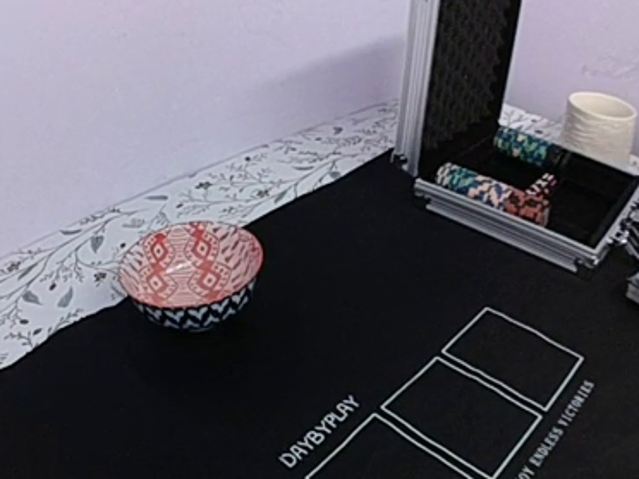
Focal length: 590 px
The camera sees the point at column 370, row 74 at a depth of 84.3 cm.
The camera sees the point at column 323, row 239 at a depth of 57.2 cm.
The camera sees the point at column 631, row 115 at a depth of 66.7 cm.
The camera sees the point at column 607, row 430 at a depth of 37.3 cm.
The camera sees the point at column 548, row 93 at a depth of 89.3 cm.
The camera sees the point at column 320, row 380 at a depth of 42.3 cm.
